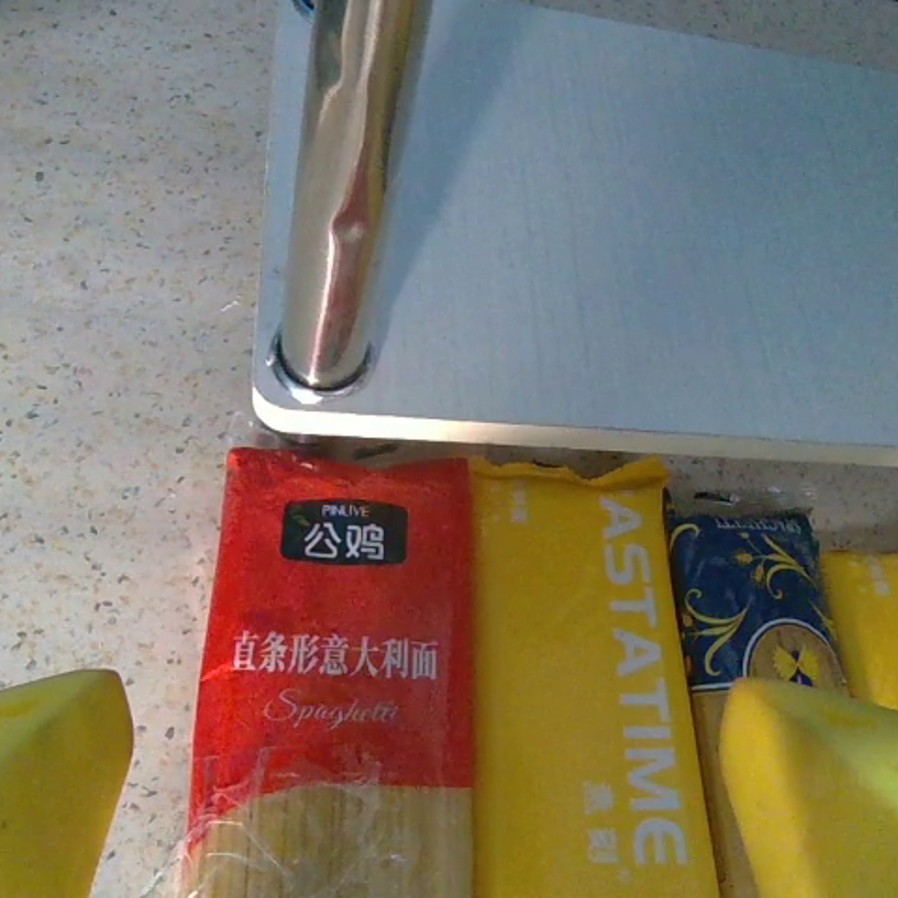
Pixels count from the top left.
In the camera's view, which way would the red pack at (335,665) need to slide to line up with the yellow pack at (590,799): right or left? Answer: right
If the arm is centered on the red pack at (335,665) and needs to be centered on the yellow pack at (590,799), does it move right or left in the camera view? Answer: right
